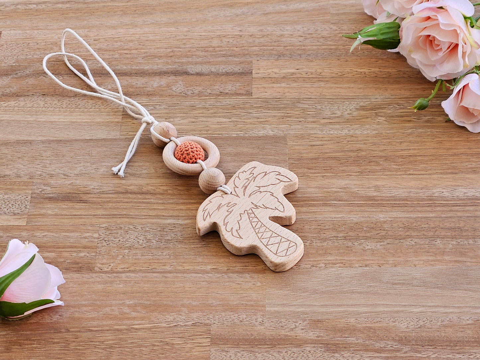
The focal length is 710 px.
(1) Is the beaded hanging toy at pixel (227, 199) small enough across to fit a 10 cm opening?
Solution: Yes.
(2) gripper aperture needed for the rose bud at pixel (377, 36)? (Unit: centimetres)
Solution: 2.1 cm.
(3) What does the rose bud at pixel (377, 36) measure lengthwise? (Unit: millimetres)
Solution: 46 mm.
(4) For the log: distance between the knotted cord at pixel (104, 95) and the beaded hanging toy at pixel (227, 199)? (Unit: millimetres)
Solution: 147 mm.
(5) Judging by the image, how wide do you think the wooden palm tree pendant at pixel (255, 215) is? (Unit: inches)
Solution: 3.0 in.
